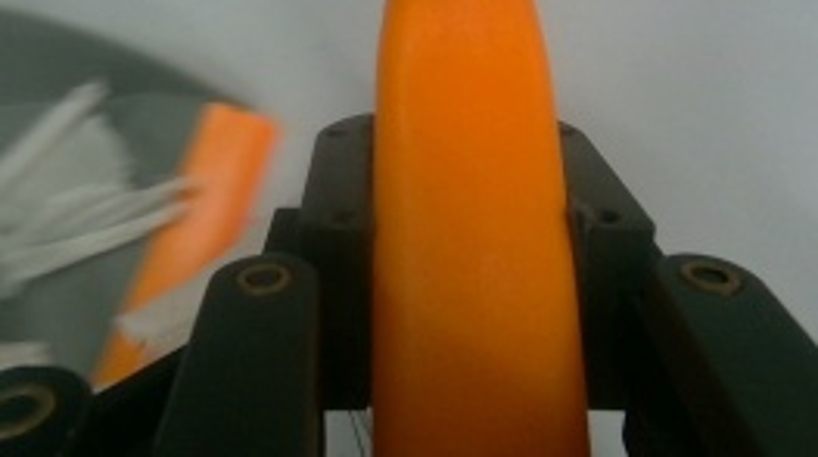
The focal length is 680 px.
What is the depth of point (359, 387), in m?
0.08
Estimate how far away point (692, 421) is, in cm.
6.3
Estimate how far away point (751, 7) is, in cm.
15.0
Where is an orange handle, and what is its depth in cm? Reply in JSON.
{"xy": [480, 399], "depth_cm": 7.0}
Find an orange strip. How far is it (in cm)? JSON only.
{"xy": [231, 144], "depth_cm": 15.7}
